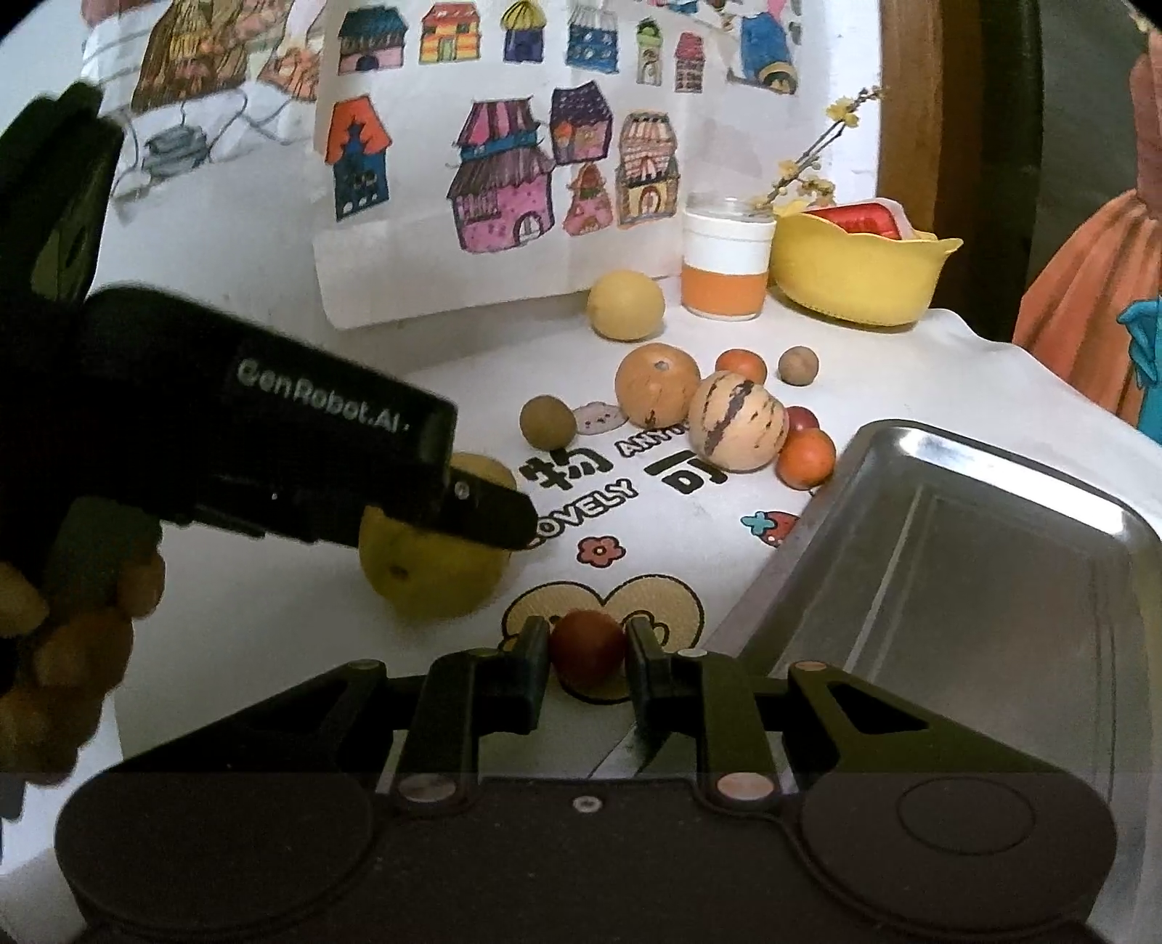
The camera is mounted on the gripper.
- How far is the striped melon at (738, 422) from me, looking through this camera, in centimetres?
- In camera coordinates, the striped melon at (738, 422) has a depth of 24 cm.
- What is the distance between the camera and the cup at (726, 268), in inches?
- Relative to the camera, the cup at (726, 268) sits at a depth of 17 in.
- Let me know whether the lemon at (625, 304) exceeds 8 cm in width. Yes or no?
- No
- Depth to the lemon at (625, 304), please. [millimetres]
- From the lens, the lemon at (625, 304) is about 386 mm away.
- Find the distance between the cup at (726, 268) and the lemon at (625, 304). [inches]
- Measured point to point, the cup at (726, 268) and the lemon at (625, 304) are 5 in apart.
